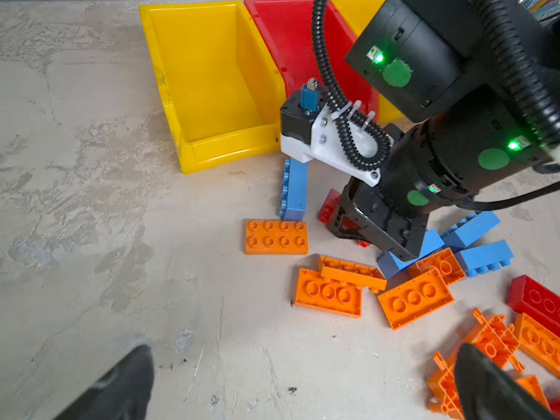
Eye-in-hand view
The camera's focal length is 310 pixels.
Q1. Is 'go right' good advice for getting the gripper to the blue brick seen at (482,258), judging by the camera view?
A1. yes

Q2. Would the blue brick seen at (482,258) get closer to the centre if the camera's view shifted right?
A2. yes

